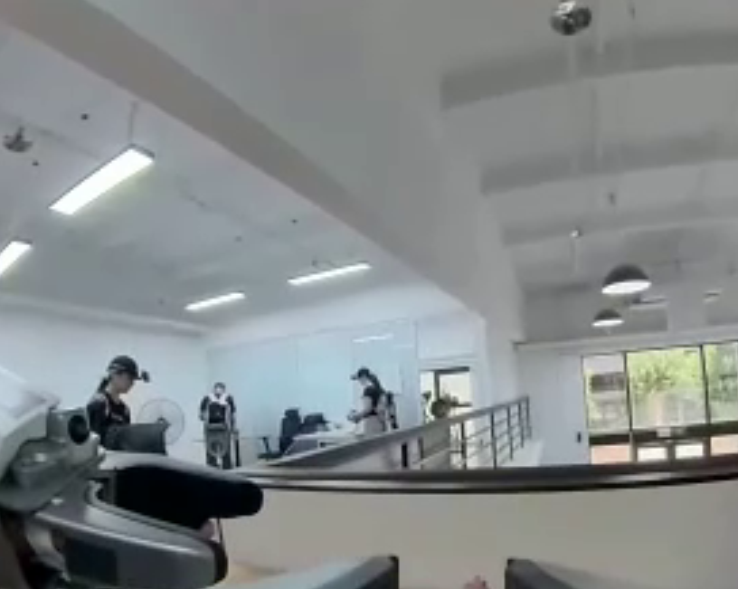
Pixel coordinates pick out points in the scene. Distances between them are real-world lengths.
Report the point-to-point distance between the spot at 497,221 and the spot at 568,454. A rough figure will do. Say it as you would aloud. Four hundred centimetres
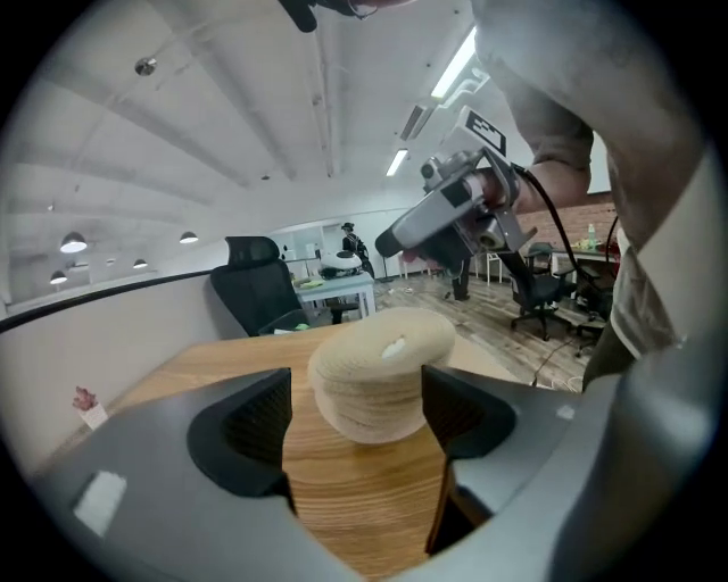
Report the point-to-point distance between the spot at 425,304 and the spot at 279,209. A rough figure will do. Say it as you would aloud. Four hundred ninety-five centimetres
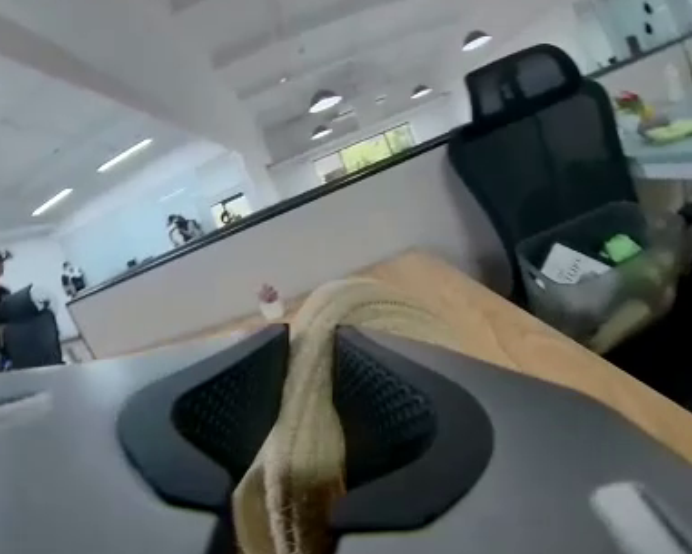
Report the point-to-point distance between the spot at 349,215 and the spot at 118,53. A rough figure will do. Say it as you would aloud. Two hundred four centimetres
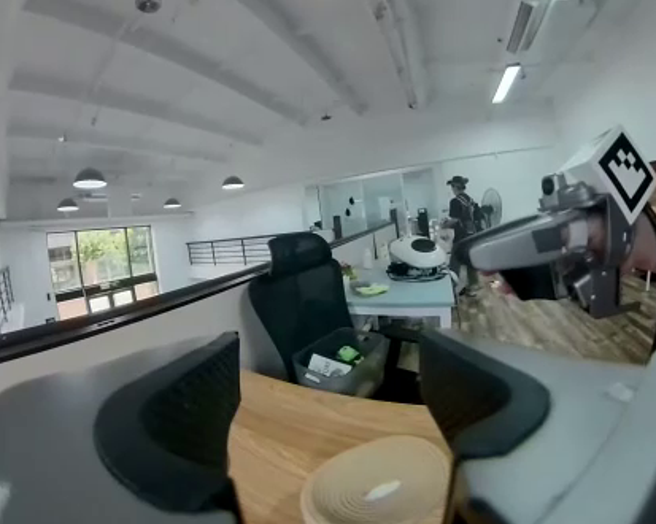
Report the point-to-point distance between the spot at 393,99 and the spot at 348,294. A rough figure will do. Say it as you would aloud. Four hundred eighty-five centimetres
